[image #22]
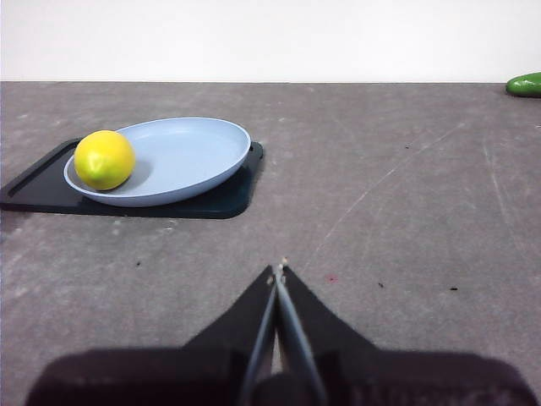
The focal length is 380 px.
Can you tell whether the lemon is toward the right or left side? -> Left
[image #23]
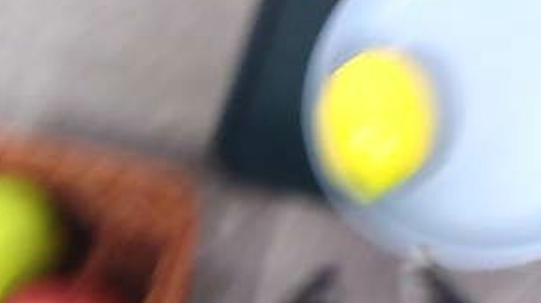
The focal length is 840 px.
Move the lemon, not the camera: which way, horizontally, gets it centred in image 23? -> Left
